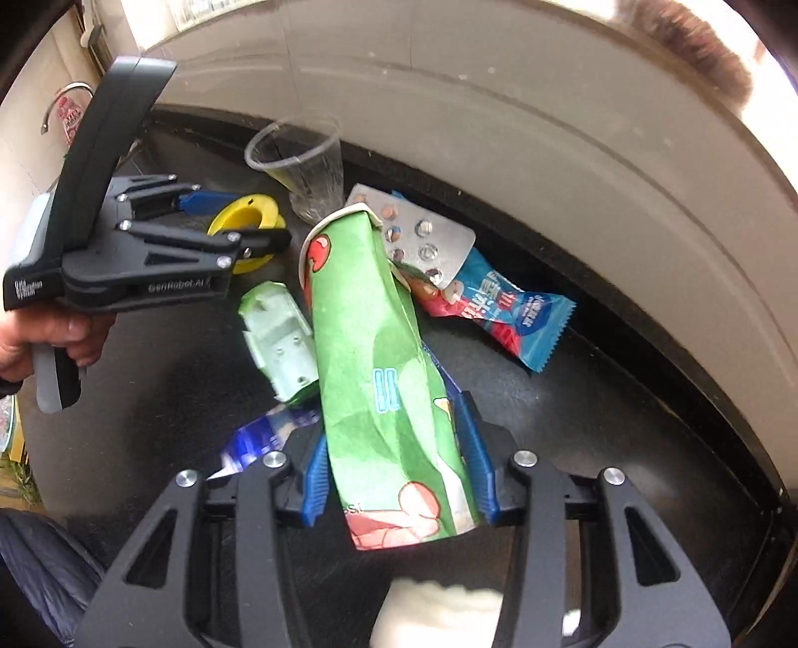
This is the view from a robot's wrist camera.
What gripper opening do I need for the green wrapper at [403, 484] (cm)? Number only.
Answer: 3.9
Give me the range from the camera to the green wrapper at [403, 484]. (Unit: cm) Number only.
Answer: 8.3
